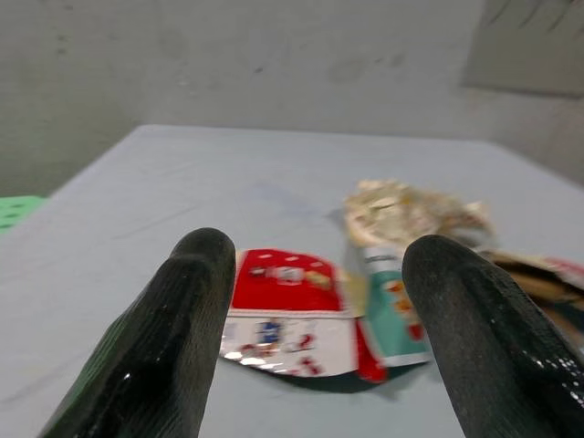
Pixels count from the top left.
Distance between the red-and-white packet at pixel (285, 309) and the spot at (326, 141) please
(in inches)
24.8
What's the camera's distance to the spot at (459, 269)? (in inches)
3.1
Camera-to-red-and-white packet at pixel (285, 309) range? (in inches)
9.5
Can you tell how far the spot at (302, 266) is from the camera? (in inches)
11.1
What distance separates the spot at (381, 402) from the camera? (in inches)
8.2
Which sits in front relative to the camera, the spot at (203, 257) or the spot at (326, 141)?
spot at (203, 257)
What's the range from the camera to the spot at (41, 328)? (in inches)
9.3
